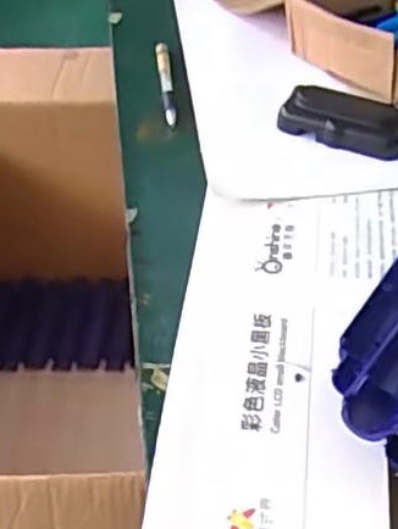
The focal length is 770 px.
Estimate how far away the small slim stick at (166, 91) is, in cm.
69.3
